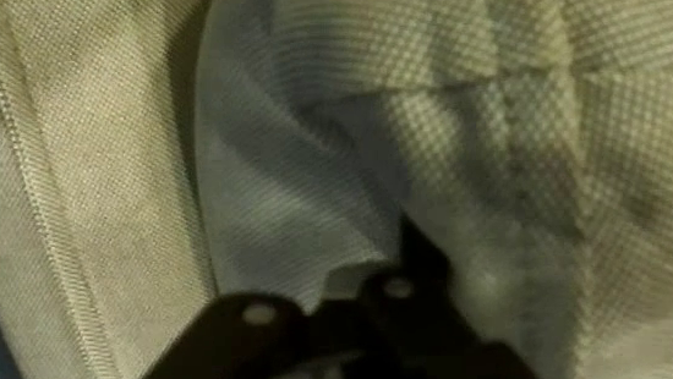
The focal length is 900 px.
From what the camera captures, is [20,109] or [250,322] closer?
[250,322]

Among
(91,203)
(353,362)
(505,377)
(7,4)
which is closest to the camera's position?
(505,377)

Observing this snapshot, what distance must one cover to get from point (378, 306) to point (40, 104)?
0.560 feet

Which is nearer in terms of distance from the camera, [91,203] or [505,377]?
[505,377]

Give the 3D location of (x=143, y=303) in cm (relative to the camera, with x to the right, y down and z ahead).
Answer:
(-6.4, 3.8, 31.2)

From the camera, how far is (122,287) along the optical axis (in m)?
0.307

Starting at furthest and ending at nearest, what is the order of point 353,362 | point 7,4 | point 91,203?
point 91,203, point 7,4, point 353,362

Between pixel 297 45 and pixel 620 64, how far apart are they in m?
0.052

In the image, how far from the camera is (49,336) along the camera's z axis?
12.63 inches

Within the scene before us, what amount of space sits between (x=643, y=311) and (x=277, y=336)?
0.209 feet

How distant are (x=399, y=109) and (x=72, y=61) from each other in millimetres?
149

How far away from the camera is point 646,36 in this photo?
12.7 centimetres

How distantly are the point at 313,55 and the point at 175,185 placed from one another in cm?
15.6

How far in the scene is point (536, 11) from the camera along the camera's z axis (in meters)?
0.129

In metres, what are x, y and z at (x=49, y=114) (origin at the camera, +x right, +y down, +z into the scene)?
(-0.082, -0.022, 0.265)

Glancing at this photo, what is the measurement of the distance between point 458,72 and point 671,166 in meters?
0.035

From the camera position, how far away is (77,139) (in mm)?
272

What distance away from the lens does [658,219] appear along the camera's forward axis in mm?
135

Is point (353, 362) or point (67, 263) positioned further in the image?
point (67, 263)

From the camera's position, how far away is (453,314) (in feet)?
0.389

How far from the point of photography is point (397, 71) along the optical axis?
0.135m

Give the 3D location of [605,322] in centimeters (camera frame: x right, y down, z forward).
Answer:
(4.3, 2.1, 14.2)

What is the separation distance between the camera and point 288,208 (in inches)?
6.57
